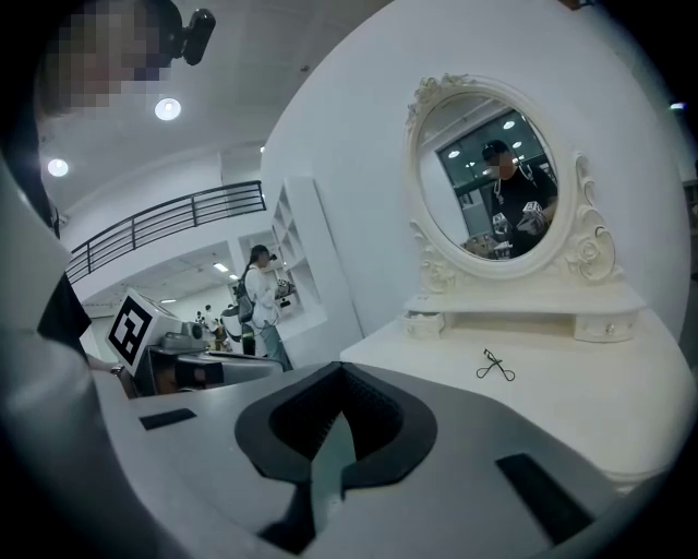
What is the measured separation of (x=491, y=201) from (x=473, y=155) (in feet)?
0.530

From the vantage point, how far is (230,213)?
2937 mm

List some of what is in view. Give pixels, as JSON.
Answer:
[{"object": "person", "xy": [262, 288]}]

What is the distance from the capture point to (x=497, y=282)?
423 millimetres

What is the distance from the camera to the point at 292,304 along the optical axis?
96.20 inches

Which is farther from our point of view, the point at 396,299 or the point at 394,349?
the point at 396,299

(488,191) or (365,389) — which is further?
(488,191)

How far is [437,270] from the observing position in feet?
1.931

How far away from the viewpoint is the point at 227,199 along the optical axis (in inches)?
114.95

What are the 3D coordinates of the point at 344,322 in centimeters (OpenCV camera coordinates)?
(-3.6, 33.5, 125.9)

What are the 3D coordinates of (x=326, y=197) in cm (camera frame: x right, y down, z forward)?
(-16.7, -62.6, 116.3)

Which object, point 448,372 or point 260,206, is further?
point 260,206

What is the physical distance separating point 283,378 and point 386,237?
0.825 m

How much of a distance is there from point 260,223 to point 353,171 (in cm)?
293.7

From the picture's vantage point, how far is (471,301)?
1.519ft

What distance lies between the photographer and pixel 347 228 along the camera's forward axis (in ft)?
3.552

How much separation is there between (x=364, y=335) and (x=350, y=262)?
61.9 centimetres

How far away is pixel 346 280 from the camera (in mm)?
1292
